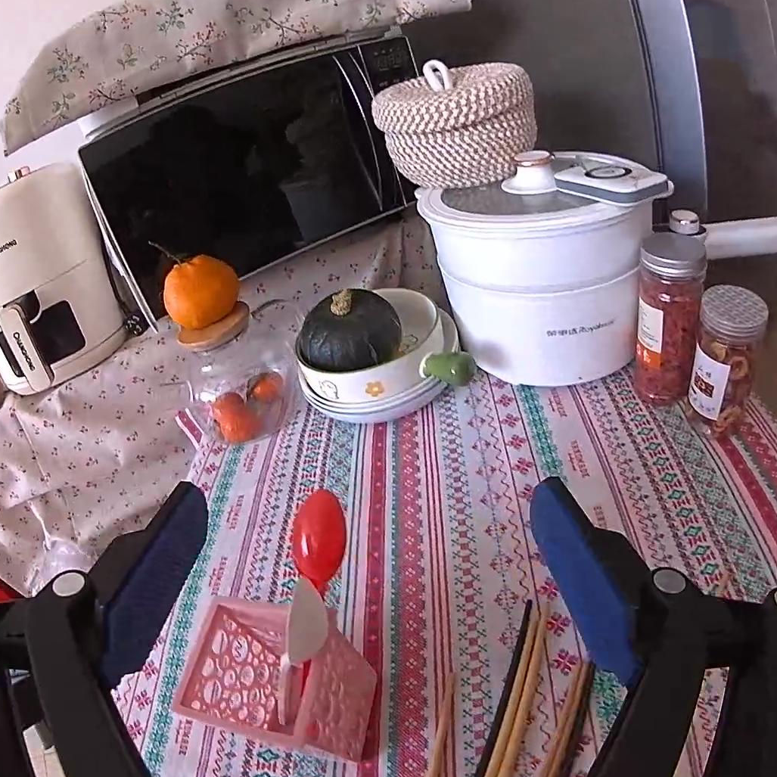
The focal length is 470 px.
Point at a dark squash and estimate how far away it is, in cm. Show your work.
Pixel: (350, 331)
Edges: (299, 333), (401, 327)
Apparent size = √((401 − 299)² + (333 − 327)²) = 102 px
Physical size ≈ 10.1 cm
Distance from the camera = focal length × physical size ÷ apparent size = 470 × 10.1 ÷ 102 = 46.5 cm
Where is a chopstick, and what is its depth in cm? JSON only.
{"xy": [447, 699], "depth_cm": 23.1}
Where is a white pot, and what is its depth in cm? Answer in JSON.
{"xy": [577, 334], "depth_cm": 37.5}
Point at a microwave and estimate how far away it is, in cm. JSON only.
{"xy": [258, 160], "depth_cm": 51.9}
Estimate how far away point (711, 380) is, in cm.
29.3
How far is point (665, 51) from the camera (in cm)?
36.7
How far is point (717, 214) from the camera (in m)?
0.455
